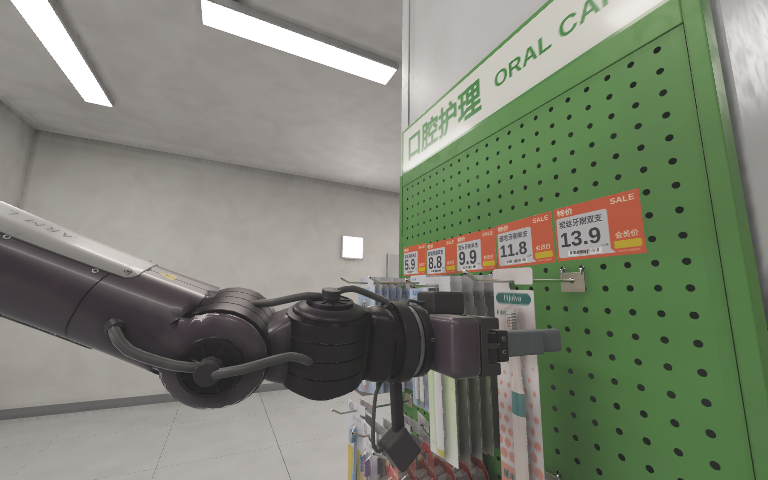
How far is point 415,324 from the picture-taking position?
26.6cm

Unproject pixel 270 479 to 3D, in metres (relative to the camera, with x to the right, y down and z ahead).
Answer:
(-0.733, 1.546, 2.065)

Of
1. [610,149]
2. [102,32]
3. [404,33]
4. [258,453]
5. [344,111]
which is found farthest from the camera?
[344,111]

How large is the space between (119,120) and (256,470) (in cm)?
333.2

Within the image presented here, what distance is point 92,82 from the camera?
7.993ft

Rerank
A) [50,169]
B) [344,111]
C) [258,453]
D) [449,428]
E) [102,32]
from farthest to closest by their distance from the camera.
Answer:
[50,169], [344,111], [258,453], [102,32], [449,428]

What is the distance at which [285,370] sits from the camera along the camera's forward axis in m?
0.24

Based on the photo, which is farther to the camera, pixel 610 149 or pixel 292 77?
pixel 292 77

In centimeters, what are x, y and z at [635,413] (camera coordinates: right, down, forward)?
(25.8, 17.8, 32.8)

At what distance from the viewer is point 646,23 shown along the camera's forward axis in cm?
35.0

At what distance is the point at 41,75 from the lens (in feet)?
8.07

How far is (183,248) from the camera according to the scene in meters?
3.72

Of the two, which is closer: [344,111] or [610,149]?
[610,149]

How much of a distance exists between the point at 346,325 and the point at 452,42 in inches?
29.36

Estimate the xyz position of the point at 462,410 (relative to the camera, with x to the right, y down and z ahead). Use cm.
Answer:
(10.5, 22.8, 42.8)

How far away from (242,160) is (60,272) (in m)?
4.23

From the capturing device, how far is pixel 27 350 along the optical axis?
3045mm

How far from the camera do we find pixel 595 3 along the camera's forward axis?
1.346ft

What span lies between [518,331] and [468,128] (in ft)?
1.47

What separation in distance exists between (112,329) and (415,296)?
46.6 cm

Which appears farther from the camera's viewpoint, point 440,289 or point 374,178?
point 374,178

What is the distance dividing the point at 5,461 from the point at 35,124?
2.99 m

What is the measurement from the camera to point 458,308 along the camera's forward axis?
0.997 ft
